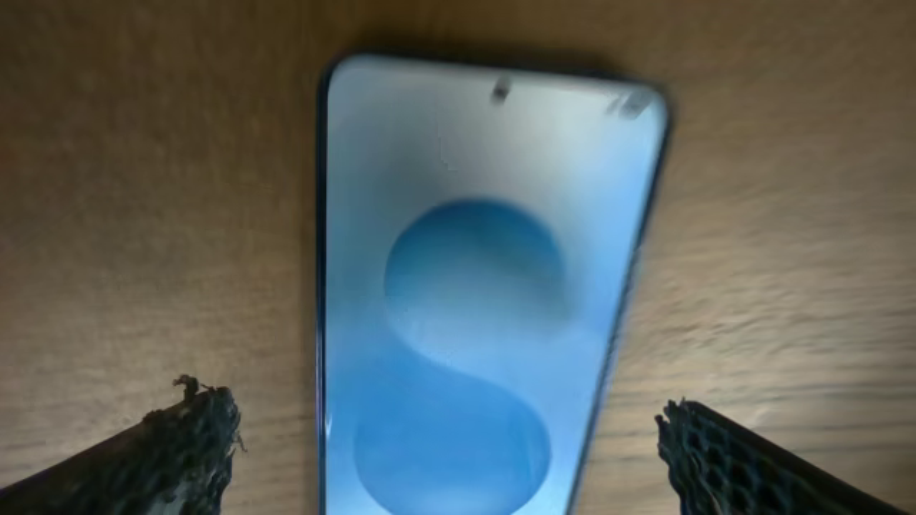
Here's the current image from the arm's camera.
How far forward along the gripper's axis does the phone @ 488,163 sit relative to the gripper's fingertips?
31 millimeters
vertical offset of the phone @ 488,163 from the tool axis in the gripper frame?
46 millimeters up
